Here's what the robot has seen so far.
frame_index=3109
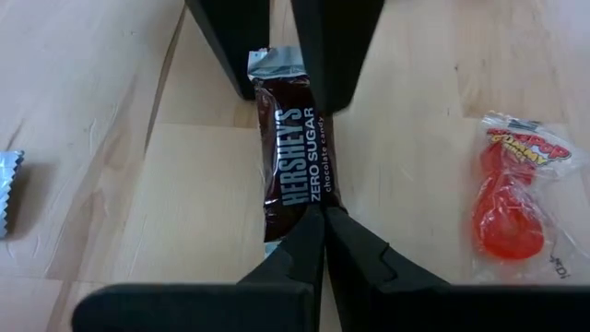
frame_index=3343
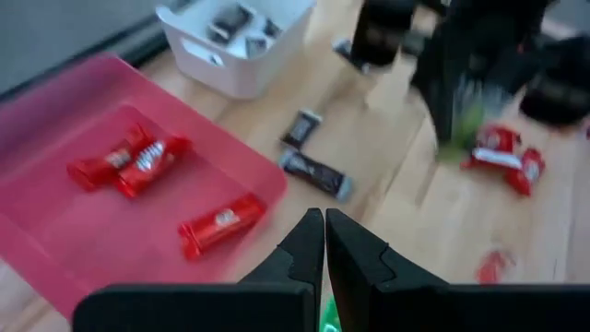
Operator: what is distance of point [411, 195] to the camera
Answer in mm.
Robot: 365 mm or so.
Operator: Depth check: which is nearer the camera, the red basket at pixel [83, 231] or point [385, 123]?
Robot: The nearer one is the red basket at pixel [83, 231].
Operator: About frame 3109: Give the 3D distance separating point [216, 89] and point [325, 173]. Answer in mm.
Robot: The distance is about 63 mm.
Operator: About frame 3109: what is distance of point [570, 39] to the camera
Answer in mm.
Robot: The camera is 141 mm from point [570, 39].
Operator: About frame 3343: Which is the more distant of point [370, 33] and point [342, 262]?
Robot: My answer is point [370, 33].
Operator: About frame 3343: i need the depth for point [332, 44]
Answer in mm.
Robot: About 491 mm from the camera.
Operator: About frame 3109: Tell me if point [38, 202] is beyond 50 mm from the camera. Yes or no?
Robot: Yes.
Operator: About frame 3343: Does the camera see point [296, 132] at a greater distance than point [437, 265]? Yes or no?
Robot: Yes.
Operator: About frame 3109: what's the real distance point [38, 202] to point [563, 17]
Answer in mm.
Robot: I'd say 247 mm.
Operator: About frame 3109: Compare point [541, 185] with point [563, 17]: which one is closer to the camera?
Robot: Closer: point [541, 185]
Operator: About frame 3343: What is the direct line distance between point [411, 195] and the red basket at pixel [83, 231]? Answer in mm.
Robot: Around 356 mm, point to point.
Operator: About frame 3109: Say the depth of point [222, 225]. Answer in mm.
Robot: Roughly 110 mm.
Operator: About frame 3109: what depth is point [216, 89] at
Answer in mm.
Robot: Estimated at 129 mm.
